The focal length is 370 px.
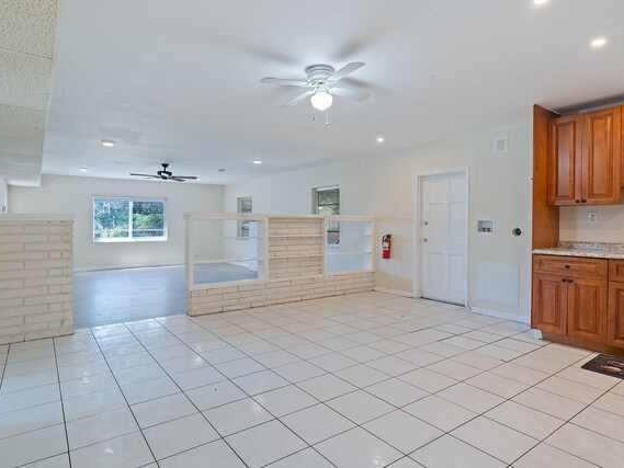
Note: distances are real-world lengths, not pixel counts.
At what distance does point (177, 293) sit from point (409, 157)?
15.0 ft

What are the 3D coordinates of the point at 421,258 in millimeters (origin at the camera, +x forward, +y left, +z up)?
(5968, -1765, -389)

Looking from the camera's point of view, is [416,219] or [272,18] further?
[416,219]

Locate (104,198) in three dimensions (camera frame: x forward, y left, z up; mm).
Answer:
(9768, 5551, 939)

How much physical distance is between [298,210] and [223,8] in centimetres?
627

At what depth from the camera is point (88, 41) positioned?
2.59 metres

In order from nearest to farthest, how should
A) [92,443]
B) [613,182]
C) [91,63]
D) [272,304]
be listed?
[92,443] → [91,63] → [613,182] → [272,304]

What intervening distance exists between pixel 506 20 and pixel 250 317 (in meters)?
3.99

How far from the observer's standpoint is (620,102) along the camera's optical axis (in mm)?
3819

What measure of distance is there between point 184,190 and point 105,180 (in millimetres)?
2084

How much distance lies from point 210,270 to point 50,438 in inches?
296

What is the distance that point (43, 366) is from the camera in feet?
10.0

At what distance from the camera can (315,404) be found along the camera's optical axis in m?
2.42

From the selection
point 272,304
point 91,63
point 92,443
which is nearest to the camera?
point 92,443

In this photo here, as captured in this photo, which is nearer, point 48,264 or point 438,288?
point 48,264

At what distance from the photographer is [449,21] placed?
2388 millimetres

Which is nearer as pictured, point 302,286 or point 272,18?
point 272,18

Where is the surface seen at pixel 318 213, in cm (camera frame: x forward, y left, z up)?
(816, -14, 46)

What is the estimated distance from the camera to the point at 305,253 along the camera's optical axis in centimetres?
601

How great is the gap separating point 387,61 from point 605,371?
308cm

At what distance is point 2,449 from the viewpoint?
192cm

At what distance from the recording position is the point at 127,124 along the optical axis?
477 centimetres

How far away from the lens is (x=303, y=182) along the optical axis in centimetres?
836
